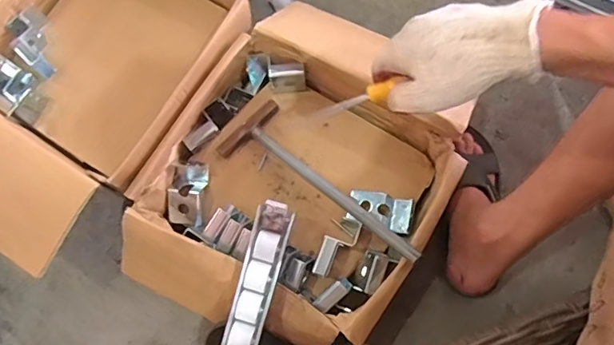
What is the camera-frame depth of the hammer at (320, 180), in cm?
62.0
